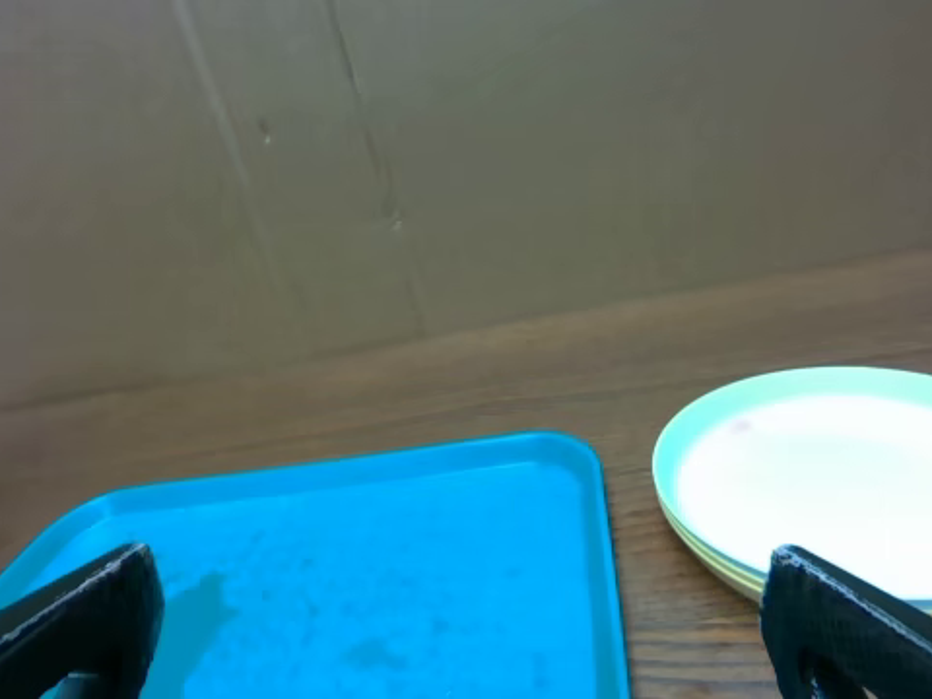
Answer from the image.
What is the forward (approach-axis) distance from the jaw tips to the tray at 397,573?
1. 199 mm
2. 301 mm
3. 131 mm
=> 1. 199 mm
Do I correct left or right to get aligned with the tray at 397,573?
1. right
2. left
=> 2. left
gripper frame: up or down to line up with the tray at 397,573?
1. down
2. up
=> 1. down
